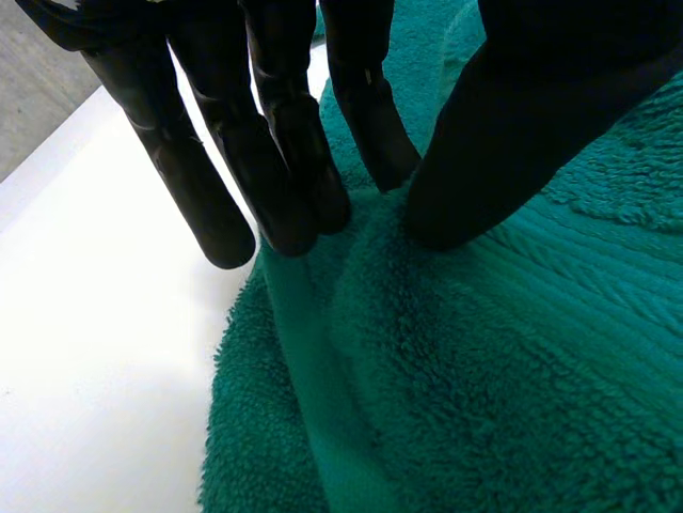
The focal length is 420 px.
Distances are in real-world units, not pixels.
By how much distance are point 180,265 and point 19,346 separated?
0.362ft

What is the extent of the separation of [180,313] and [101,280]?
0.252ft

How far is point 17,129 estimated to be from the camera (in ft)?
1.629

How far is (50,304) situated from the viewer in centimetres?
24.0

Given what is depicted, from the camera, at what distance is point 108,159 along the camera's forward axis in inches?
13.46

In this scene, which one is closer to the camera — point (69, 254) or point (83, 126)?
point (69, 254)

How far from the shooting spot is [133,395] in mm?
166

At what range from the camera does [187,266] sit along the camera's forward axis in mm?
202

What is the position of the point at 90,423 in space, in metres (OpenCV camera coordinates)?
(-0.102, 0.066, 0.167)

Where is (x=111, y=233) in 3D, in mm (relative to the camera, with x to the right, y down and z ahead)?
(-143, -16, 257)

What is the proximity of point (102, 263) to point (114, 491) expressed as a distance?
0.452 ft

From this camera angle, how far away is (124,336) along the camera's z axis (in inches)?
7.52

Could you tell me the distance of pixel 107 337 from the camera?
0.196 metres

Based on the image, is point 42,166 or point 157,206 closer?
point 157,206

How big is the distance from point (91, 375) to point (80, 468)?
0.137 feet

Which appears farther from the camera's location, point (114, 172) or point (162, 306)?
point (114, 172)

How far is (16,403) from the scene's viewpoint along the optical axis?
0.645ft

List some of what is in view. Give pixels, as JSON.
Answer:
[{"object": "towel", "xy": [511, 374]}]
